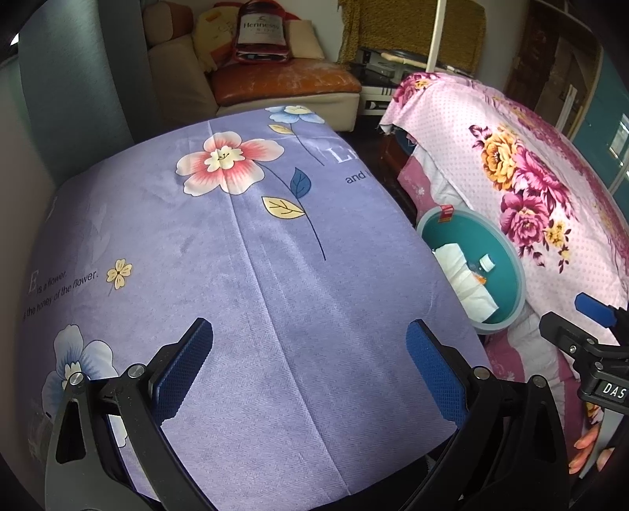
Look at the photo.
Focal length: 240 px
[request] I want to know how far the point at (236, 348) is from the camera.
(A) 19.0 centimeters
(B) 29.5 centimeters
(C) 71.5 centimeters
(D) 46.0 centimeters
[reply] A
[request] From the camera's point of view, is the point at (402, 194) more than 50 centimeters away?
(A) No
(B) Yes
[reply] B
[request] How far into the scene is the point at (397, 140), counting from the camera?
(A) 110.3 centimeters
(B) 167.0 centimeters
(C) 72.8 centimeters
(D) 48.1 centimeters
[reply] C
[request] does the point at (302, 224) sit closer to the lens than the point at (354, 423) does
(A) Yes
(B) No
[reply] B
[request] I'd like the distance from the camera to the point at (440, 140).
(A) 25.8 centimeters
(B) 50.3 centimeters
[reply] B
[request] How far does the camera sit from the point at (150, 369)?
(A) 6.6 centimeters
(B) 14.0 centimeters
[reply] A
